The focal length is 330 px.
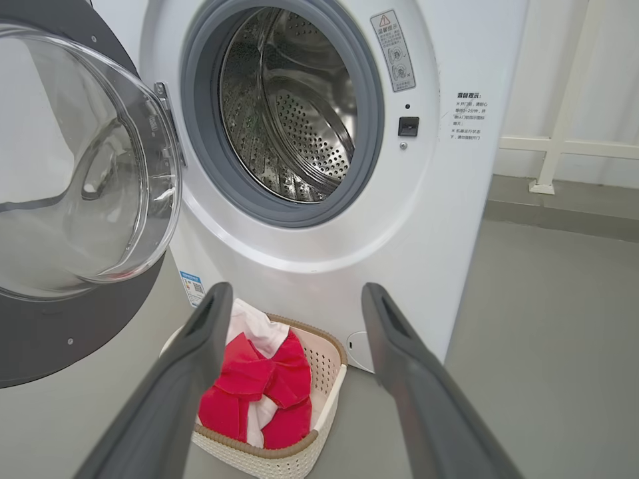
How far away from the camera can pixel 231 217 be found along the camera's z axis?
2.056 ft

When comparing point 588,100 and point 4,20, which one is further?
point 588,100

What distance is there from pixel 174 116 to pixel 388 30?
37.4cm

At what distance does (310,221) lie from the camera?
0.549 metres

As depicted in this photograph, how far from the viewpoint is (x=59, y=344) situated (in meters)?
0.349

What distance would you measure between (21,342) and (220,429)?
12.32 inches

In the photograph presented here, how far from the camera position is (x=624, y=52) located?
3.321ft

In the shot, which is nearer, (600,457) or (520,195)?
(600,457)

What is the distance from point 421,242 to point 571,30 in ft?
3.367

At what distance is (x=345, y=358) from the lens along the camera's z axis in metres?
0.518

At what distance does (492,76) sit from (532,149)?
1001 mm

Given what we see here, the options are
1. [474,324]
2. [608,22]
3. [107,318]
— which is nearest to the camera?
[107,318]

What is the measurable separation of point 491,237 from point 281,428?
920mm

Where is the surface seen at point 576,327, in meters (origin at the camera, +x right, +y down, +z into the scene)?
(0.572, 0.198, 0.760)

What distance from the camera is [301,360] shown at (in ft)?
1.899

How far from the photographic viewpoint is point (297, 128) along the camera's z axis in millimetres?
897

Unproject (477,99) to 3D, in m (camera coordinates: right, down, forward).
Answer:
(0.160, -0.143, 0.361)

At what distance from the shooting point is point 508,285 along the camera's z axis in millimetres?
897

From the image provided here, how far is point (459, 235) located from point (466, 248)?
0.021 meters

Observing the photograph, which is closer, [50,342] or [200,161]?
[50,342]

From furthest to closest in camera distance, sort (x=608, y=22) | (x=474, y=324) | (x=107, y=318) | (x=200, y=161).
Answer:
(x=608, y=22), (x=474, y=324), (x=200, y=161), (x=107, y=318)

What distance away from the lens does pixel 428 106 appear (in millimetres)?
399

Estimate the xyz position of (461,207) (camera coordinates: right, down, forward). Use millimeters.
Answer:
(169, -37, 417)
